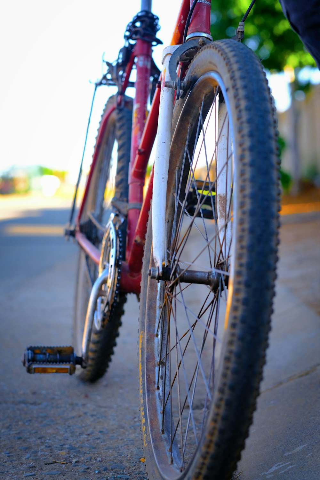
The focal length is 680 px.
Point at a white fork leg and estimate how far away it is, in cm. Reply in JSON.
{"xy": [161, 162], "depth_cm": 104.6}
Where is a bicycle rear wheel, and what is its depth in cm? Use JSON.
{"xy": [94, 231], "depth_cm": 163.0}
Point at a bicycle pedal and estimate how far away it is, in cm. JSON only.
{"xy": [51, 360], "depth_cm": 130.5}
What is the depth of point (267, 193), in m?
0.823
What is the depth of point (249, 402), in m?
0.803
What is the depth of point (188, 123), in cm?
105.2
